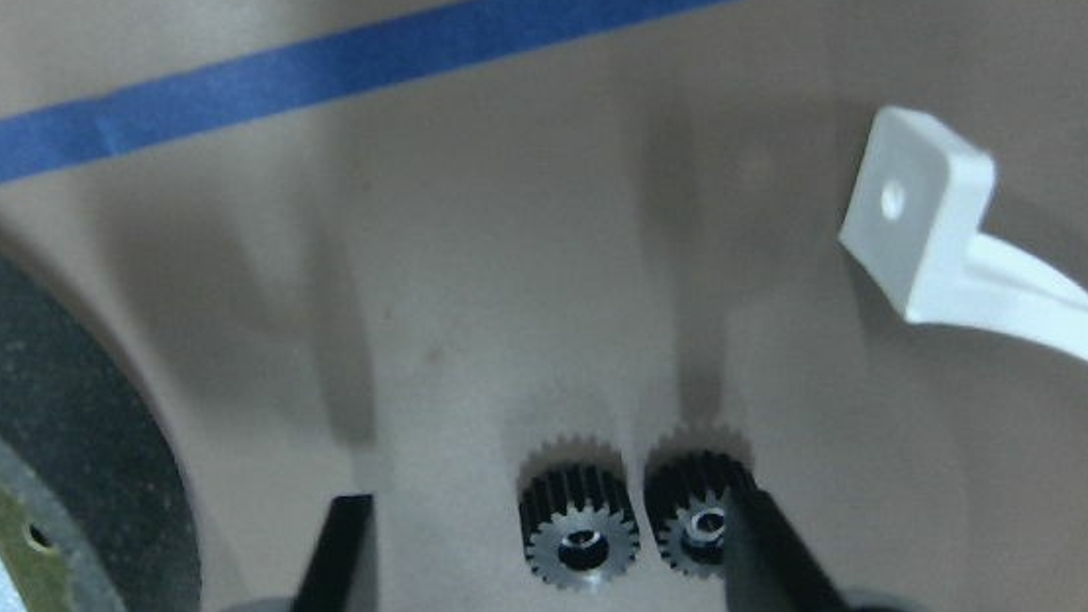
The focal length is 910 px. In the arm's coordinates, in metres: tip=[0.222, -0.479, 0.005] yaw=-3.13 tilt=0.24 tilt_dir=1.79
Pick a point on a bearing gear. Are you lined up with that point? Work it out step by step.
Bearing gear: pixel (579, 526)
Going straight down, the gripper lands at: (545, 519)
Offset right in the picture ~ 0.007 m
Offset up in the picture ~ -0.002 m
Picture right, in the arm's axes = (cos(yaw), sin(yaw)) = (cos(-3.13), sin(-3.13)) = (-1.000, -0.012)
Picture up, in the arm's axes = (-sin(yaw), cos(yaw)) = (0.012, -1.000)
Move = offset right * picture right + offset up * picture up = 0.007 * (-1.000, -0.012) + (-0.002) * (0.012, -1.000) = (-0.007, 0.002) m
New position = tip + move = (0.222, -0.479) + (-0.007, 0.002) = (0.215, -0.477) m
Distance to move = sqrt((-0.007)**2 + 0.002**2) = 0.007 m
Lined up (within 0.02 m)? 0.007 < 0.02, so yes
